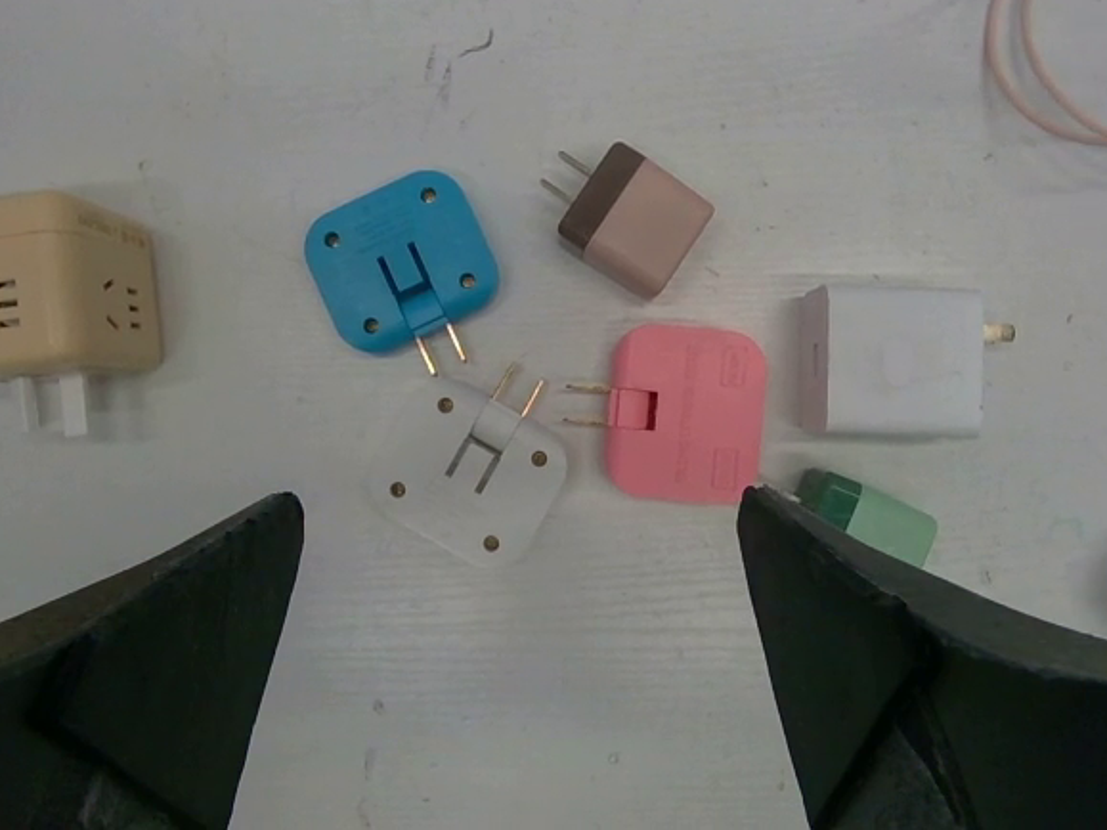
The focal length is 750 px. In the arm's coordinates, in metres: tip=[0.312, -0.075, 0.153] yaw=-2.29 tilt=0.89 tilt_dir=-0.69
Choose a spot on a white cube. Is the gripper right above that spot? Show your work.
White cube: pixel (895, 364)
Going straight down, the gripper lands at: (548, 461)
Error right in the picture ≈ 0.121 m
Error up in the picture ≈ 0.034 m
Picture right, in the arm's axes = (cos(yaw), sin(yaw)) = (cos(-2.29), sin(-2.29)) = (-0.659, -0.752)
Picture up, in the arm's axes = (-sin(yaw), cos(yaw)) = (0.752, -0.659)
Move = error right × picture right + error up × picture up = 0.121 × (-0.659, -0.752) + 0.034 × (0.752, -0.659) = (-0.054, -0.113) m
Goal = tip + move = (0.312, -0.075) + (-0.054, -0.113) = (0.258, -0.188) m
Length of the move = √((-0.054)² + (-0.113)²) = 0.125 m
Lined up (within 0.02 m)? 0.125 ≥ 0.02, so no
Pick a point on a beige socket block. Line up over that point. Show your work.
Beige socket block: pixel (46, 287)
Going straight down, the gripper lands at: (548, 461)
Error right in the picture ≈ -0.160 m
Error up in the picture ≈ 0.057 m
Picture right, in the arm's axes = (cos(yaw), sin(yaw)) = (cos(-2.29), sin(-2.29)) = (-0.659, -0.752)
Picture up, in the arm's axes = (-sin(yaw), cos(yaw)) = (0.752, -0.659)
Move = error right × picture right + error up × picture up = -0.160 × (-0.659, -0.752) + 0.057 × (0.752, -0.659) = (0.148, 0.083) m
Goal = tip + move = (0.312, -0.075) + (0.148, 0.083) = (0.460, 0.008) m
Length of the move = √(0.148² + 0.083²) = 0.170 m
Lined up before the move (within 0.02 m)? 0.170 ≥ 0.02, so no
